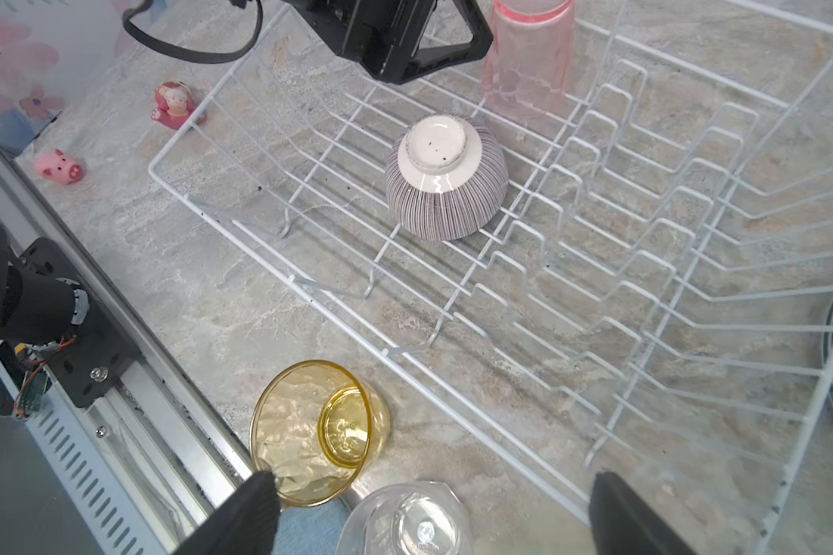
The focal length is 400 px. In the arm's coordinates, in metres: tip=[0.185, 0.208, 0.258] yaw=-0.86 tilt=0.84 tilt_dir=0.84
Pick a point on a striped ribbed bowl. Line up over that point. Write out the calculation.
Striped ribbed bowl: at (446, 186)
Where the gripper would land: (476, 446)
Offset right in the image ≈ -0.011 m
Offset up in the image ≈ 0.180 m
Image right, in the arm's axes = (cos(yaw), sin(yaw)) = (cos(-0.86), sin(-0.86)) = (0.652, -0.758)
Image up, in the arm's axes = (-sin(yaw), cos(yaw)) = (0.758, 0.652)
Move = offset right · image right + offset up · image up = -0.011 · (0.652, -0.758) + 0.180 · (0.758, 0.652) = (0.129, 0.126) m
New position = tip + move = (0.185, 0.208) + (0.129, 0.126) = (0.314, 0.334) m
Distance to move = √(0.129² + 0.126²) = 0.180 m
Lined up before moving (within 0.02 m)? 0.180 ≥ 0.02, so no
